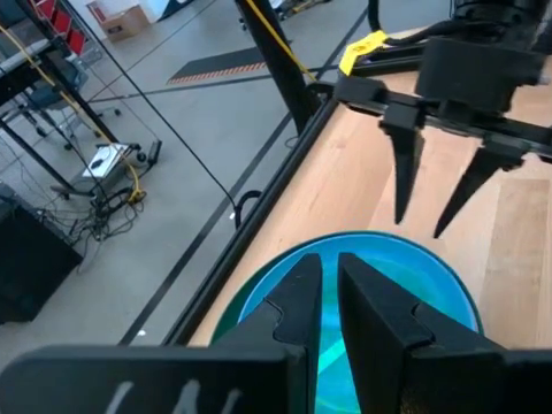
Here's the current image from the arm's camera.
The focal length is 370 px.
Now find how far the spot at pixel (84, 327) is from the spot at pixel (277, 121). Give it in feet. 5.9 feet.
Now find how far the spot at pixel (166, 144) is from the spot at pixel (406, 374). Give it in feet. 11.2 feet.
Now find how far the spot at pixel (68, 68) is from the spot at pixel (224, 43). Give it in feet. 7.1 feet.
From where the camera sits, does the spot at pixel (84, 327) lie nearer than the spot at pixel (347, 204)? No.
